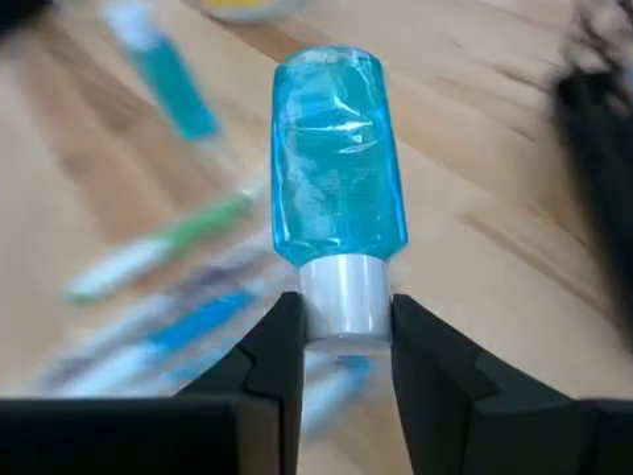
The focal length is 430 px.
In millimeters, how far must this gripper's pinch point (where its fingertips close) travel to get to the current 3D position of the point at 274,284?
116

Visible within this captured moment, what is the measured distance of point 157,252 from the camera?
24.5 cm

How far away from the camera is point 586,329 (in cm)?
17.9

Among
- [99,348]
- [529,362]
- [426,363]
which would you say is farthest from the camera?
[99,348]

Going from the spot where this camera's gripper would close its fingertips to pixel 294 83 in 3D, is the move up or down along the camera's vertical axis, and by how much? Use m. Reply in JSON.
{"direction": "up", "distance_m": 0.065}

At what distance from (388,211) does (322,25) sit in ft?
0.908

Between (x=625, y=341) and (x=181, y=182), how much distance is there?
0.817 ft

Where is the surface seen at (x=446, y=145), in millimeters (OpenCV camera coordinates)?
(74, -52, 247)

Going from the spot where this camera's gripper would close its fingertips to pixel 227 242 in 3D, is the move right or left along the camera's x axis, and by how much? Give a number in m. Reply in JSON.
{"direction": "left", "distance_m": 0.059}

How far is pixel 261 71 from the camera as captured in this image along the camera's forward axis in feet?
1.061

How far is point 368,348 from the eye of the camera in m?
0.104

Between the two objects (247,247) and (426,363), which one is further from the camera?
(247,247)

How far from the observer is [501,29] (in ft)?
0.948

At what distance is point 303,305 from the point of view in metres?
0.100

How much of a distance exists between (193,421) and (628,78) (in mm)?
279

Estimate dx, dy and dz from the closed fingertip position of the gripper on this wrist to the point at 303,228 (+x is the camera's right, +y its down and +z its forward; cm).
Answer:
(-1.1, -2.1, 0.0)

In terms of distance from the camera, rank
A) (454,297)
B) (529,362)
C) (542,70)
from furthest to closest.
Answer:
(542,70), (454,297), (529,362)

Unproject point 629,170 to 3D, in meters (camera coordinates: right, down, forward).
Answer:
(0.141, -0.030, 0.196)

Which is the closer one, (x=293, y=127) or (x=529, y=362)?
(x=293, y=127)

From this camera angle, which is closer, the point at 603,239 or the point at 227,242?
the point at 603,239

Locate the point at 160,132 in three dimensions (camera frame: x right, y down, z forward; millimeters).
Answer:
(-115, -77, 312)

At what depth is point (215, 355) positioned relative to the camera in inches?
8.16

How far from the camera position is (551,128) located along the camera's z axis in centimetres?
23.7

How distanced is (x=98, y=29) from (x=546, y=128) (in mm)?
418

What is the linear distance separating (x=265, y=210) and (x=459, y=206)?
10.7cm

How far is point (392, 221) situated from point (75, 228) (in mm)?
244

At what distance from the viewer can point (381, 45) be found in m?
0.308
